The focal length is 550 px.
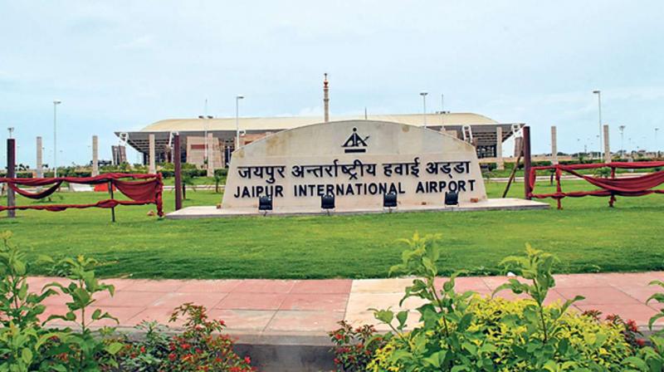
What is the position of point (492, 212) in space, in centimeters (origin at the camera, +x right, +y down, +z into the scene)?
(422, 71, 1438)

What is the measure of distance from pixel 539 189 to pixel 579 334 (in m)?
23.8

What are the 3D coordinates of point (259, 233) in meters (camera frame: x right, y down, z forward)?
(-1.47, 0.97, 11.09)

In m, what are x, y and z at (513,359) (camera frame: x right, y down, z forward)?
(1.04, 1.00, 3.13)

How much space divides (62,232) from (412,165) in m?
9.83

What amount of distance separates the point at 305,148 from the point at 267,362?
13.1 meters

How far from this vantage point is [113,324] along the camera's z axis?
495 centimetres

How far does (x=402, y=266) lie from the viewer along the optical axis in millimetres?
2951

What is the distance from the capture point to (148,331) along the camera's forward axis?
4.22m

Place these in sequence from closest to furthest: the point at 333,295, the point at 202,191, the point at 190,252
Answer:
the point at 333,295
the point at 190,252
the point at 202,191

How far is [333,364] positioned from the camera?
4086mm

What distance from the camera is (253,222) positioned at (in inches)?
528

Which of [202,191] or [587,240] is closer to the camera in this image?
[587,240]

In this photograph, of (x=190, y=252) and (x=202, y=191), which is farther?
(x=202, y=191)

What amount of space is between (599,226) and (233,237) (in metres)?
7.20

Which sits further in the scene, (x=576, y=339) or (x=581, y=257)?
(x=581, y=257)

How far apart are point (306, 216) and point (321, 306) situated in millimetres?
9786

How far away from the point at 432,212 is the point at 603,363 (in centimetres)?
1209

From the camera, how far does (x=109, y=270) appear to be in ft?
24.3

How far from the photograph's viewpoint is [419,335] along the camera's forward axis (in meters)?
3.00

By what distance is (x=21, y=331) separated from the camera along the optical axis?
3162 mm

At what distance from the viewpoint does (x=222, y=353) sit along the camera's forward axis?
3.86 metres

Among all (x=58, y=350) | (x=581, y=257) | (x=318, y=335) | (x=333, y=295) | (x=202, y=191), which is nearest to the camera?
(x=58, y=350)
